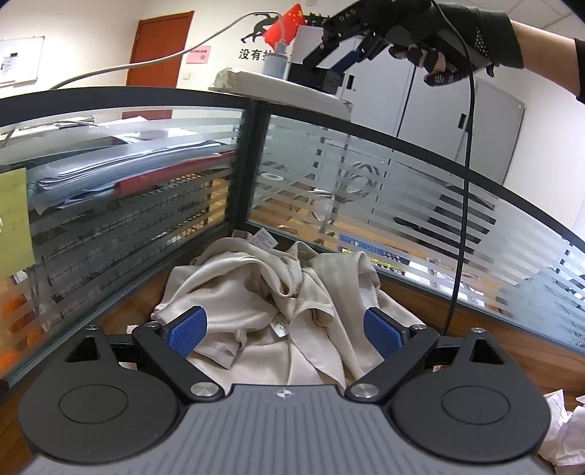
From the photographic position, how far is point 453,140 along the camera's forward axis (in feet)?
5.205

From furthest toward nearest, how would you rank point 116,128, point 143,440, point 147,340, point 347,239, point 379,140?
point 347,239 > point 379,140 > point 116,128 > point 147,340 > point 143,440

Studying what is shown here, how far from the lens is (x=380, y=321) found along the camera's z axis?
0.402ft

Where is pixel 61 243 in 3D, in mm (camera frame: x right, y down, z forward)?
(-199, -4, 179)

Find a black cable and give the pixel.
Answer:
[466,187]

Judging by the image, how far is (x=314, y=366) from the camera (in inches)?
11.21

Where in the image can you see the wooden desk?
(511,350)

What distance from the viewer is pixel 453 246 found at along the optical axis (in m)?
0.384

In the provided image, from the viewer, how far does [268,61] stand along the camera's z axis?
324mm

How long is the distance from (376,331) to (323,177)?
339mm

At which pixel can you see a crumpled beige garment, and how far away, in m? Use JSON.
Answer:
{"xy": [255, 292], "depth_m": 0.337}

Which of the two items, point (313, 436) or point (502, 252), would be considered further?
point (502, 252)

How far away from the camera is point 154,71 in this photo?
8.373ft

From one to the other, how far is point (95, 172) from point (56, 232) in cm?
6.4

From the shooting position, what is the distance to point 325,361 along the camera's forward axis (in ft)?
0.944

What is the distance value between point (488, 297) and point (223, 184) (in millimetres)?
497

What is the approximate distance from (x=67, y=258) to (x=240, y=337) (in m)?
0.205

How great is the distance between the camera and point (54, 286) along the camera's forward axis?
0.180m

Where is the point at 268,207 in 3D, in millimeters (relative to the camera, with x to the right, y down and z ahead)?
(-33, -70, 476)

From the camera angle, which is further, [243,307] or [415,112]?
[415,112]
